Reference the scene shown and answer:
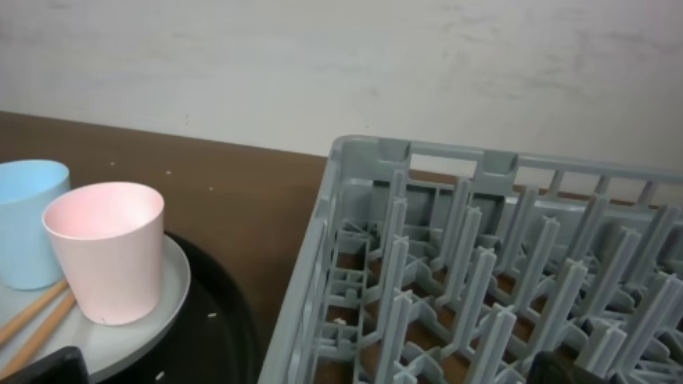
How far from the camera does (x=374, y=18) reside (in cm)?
55.5

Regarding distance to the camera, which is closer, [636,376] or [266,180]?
[636,376]

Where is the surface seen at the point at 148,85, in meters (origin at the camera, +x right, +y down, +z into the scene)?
(-0.282, -0.156, 0.639)

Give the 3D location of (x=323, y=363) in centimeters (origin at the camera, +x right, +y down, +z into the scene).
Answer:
(-1.2, 11.5, 29.6)

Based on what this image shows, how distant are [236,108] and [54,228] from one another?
382 mm

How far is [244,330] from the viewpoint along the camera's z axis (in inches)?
11.99

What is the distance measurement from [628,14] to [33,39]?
77.7cm

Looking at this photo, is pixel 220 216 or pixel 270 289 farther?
pixel 220 216

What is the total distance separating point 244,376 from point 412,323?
0.441ft

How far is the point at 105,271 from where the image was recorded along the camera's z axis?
270 mm

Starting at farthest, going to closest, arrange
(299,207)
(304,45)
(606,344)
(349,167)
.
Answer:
(304,45)
(299,207)
(349,167)
(606,344)

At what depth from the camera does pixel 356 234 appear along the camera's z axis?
1.397 feet

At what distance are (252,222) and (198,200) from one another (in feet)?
0.26

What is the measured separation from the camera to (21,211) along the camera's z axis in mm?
289

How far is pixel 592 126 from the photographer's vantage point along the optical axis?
1.870 ft

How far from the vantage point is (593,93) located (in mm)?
554

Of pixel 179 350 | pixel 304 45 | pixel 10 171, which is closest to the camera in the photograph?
pixel 179 350

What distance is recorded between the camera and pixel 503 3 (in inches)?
20.77

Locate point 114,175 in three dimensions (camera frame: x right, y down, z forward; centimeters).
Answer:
(-28.4, -2.1, 53.8)

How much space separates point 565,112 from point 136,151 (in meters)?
0.56

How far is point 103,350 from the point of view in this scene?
0.951 feet

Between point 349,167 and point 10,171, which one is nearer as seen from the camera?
point 10,171

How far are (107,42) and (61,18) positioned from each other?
75 mm
